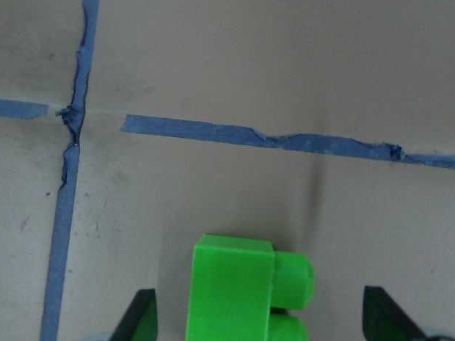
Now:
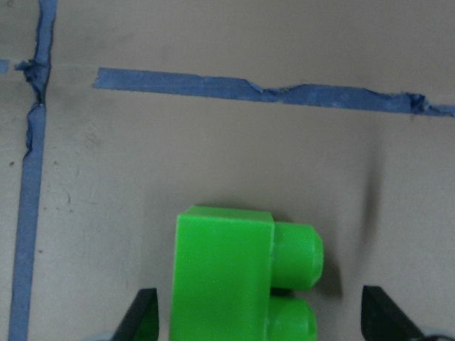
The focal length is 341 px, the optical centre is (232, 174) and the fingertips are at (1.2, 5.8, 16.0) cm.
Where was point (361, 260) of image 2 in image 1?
[347, 285]
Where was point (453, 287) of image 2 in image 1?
[425, 309]
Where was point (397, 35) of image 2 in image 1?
[379, 94]
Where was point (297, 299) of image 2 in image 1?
[292, 317]
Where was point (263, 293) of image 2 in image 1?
[264, 312]
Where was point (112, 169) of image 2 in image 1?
[136, 201]
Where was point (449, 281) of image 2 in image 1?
[421, 303]
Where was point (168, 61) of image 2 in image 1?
[186, 110]
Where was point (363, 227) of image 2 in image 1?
[349, 256]
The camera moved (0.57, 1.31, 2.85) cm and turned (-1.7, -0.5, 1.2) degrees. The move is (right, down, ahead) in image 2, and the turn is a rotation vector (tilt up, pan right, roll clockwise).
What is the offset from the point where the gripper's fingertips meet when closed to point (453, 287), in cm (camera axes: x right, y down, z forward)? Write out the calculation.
Same point in image 1: (425, 309)
Lens distortion: small
With the camera's turn undone = (425, 309) rotated by (1.7, 0.5, -1.2) degrees = (429, 294)
Disparity in x = 429 - 453 = -24 px
Pixels from centre = 429 - 232 = 197 px
Depth = (focal length × move right - pixels from centre × move ahead) / disparity = (341 × 0.57 - 197 × 2.85) / (-24) = (194.37 - 561.45) / (-24) = -367.08 / (-24) = 15.3 cm
Right of the camera = (x - centre x) × depth / focal length = (453 - 232) × 15.3 / 341 = 9.9 cm
Down from the camera = (y - centre y) × depth / focal length = (287 - 174) × 15.3 / 341 = 5.1 cm
From the fingertips = (right, down, depth) - fingertips = (9.9, 5.1, 15.3) - (1.2, 5.8, 16.0) = (8.7, -0.7, -0.7) cm
Between the fingers? no
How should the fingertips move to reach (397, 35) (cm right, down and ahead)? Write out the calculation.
Same point in image 1: (379, 94)
Lens distortion: small
With the camera's turn undone = (379, 94) rotated by (1.7, 0.5, -1.2) degrees = (382, 80)
Disparity in y = 80 - 35 = 45 px
Pixels from centre = 80 - 174 = -94 px
Depth = (focal length × move down - pixels from centre × move ahead) / disparity = (341 × 1.31 - (-94) × 2.85) / 45 = (446.71 - (-267.9)) / 45 = 714.61 / 45 = 15.9 cm
Right of the camera = (x - centre x) × depth / focal length = (397 - 232) × 15.9 / 341 = 7.7 cm
Down from the camera = (y - centre y) × depth / focal length = (35 - 174) × 15.9 / 341 = -6.5 cm
From the fingertips = (right, down, depth) - fingertips = (7.7, -6.5, 15.9) - (1.2, 5.8, 16.0) = (6.5, -12.3, -0.1) cm
Between the fingers? no
